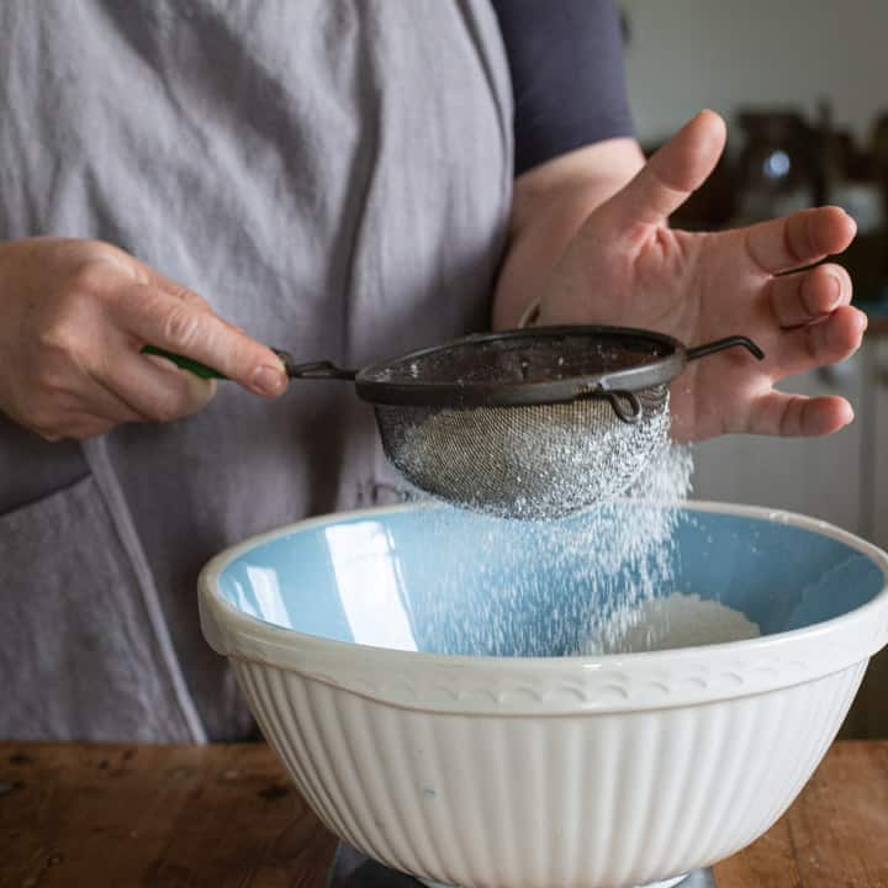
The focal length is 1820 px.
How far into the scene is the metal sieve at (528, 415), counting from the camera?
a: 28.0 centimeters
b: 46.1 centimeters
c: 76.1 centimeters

c: 76.1 centimeters

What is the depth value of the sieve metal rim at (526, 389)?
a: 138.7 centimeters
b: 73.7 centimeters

b: 73.7 centimeters

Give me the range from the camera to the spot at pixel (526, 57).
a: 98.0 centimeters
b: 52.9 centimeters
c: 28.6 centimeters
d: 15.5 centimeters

a: 98.0 centimeters

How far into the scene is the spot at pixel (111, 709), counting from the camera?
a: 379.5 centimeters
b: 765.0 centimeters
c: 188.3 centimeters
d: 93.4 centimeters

d: 93.4 centimeters

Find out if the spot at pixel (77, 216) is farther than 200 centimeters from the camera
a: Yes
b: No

b: No

